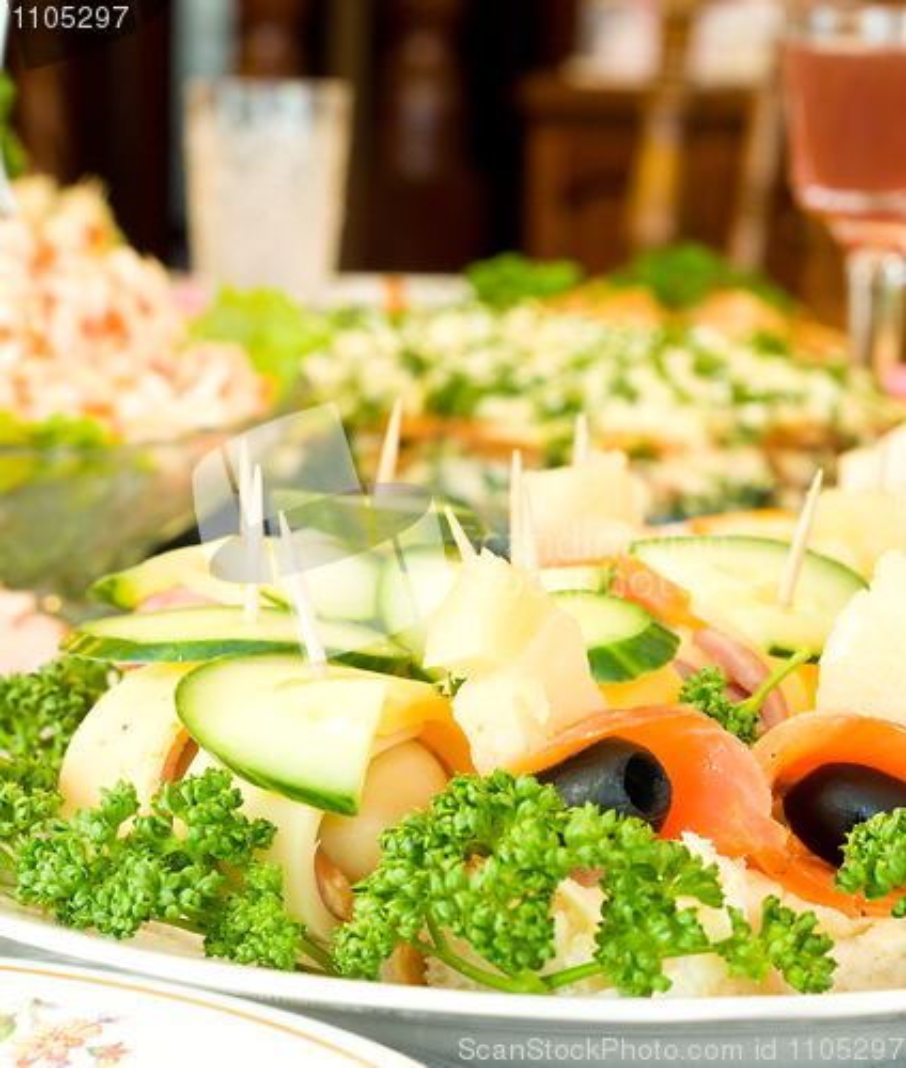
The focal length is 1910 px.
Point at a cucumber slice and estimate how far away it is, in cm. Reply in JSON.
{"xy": [225, 637], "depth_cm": 36.8}
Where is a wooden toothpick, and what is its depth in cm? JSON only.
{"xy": [304, 605], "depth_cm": 35.2}
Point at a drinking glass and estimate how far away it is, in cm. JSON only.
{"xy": [268, 180], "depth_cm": 106.0}
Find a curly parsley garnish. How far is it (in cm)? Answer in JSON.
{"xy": [520, 878], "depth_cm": 31.9}
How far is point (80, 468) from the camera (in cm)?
54.5
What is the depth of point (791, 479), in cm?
72.6
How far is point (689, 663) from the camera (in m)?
0.396
